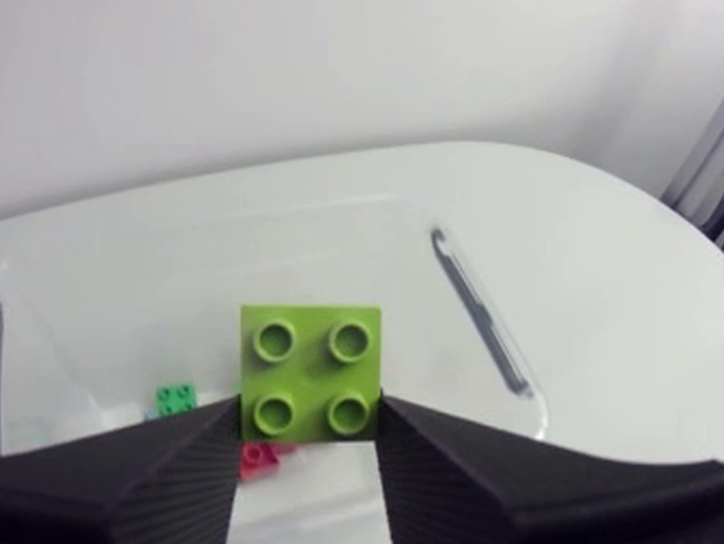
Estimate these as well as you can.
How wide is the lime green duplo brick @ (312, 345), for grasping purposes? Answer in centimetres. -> about 2.9 centimetres
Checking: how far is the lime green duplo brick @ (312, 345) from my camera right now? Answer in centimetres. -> about 10.1 centimetres
